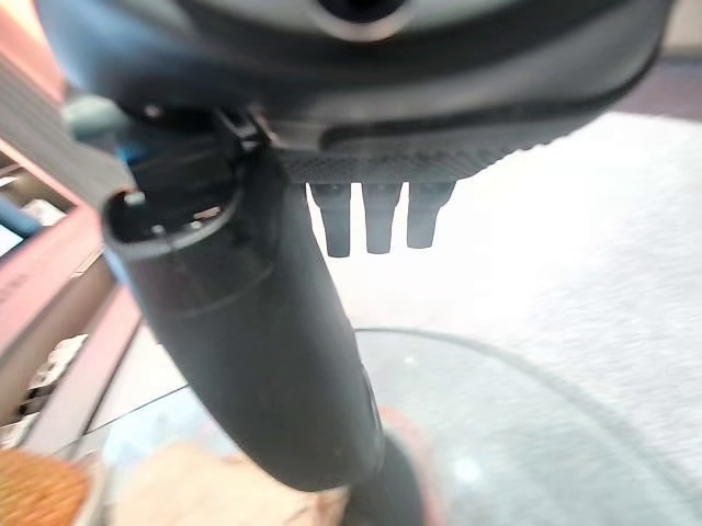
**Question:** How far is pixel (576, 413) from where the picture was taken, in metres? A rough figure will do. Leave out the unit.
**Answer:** 0.16

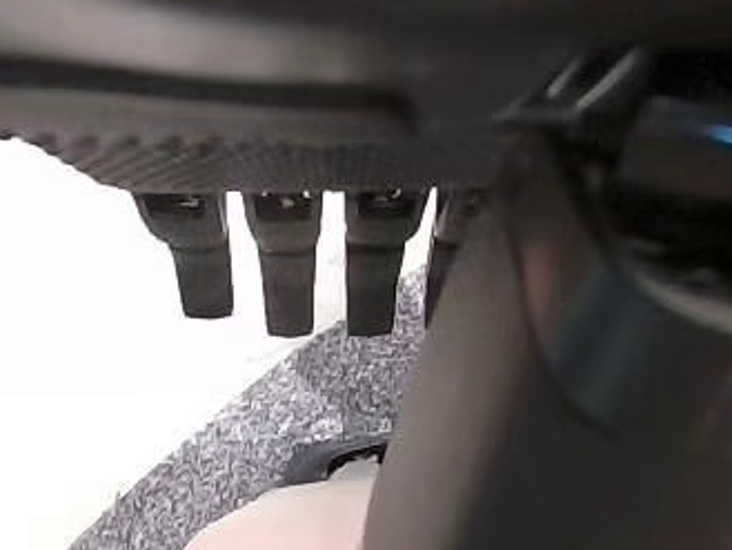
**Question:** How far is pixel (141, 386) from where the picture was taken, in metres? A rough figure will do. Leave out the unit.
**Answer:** 0.48

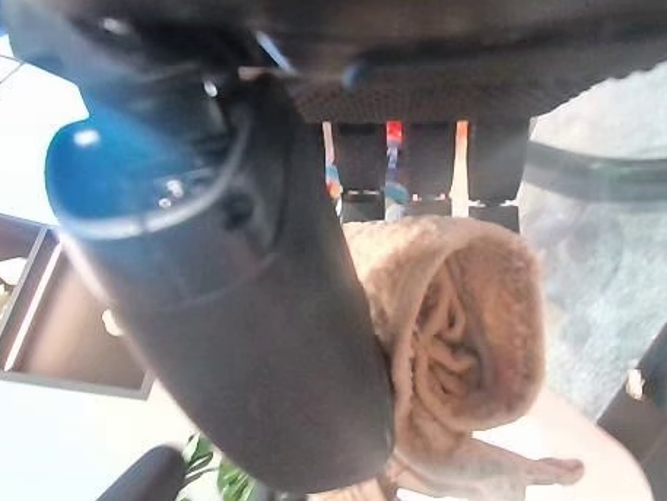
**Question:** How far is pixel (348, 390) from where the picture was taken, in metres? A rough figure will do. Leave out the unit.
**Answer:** 0.07

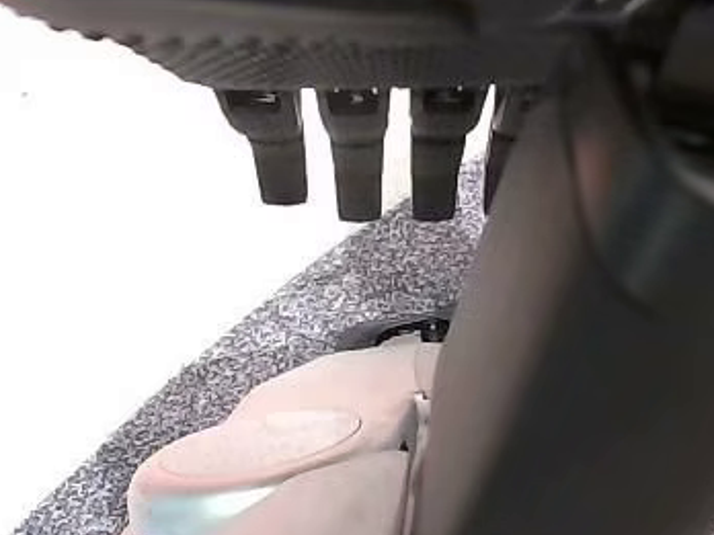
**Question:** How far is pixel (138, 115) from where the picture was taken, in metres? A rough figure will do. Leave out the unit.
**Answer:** 0.53

